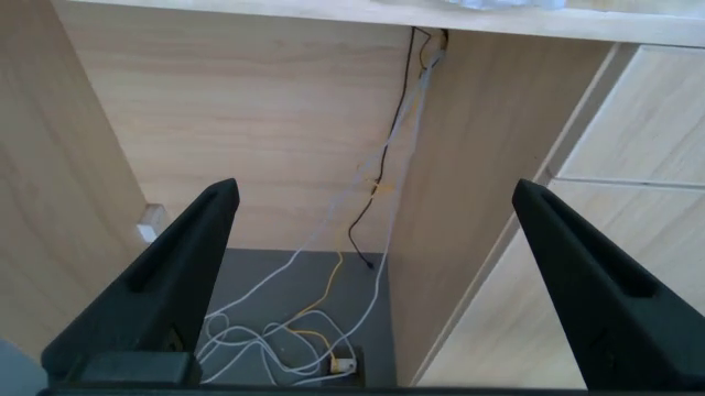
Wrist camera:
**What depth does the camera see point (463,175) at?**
approximately 21.5 inches

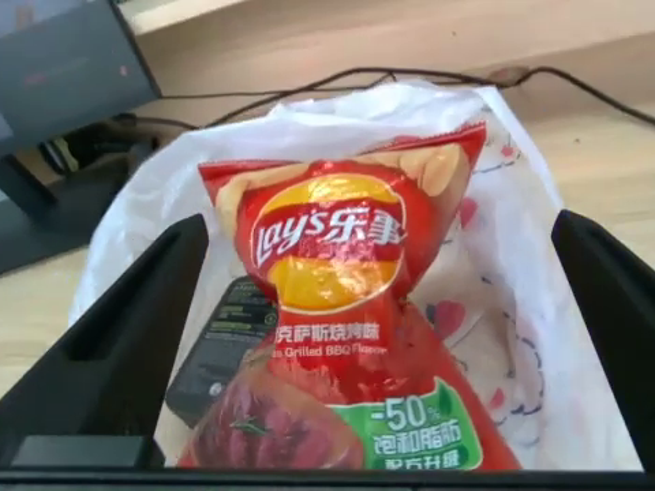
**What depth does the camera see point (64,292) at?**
approximately 17.9 inches

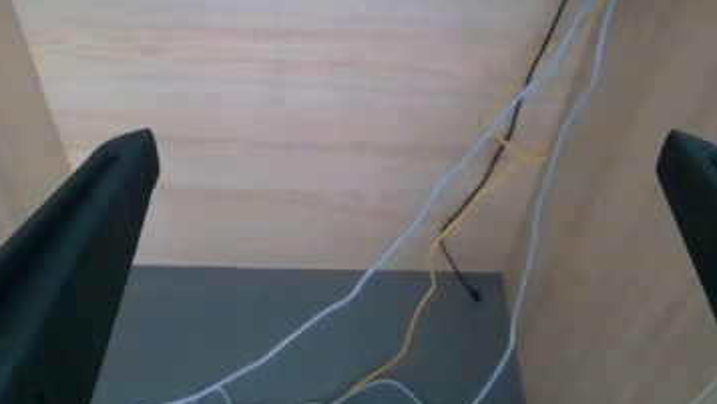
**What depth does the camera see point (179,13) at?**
approximately 31.1 inches

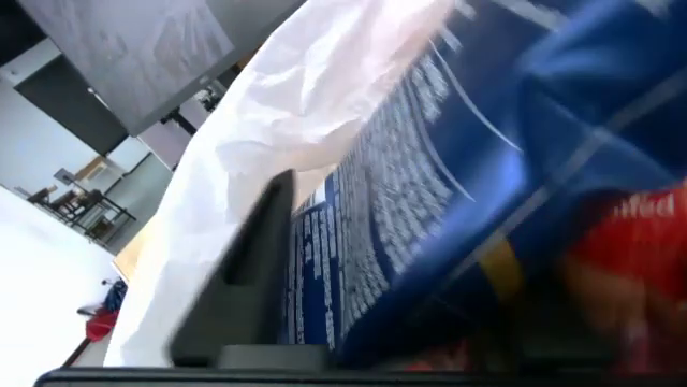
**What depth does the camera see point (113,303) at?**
approximately 97.4 inches

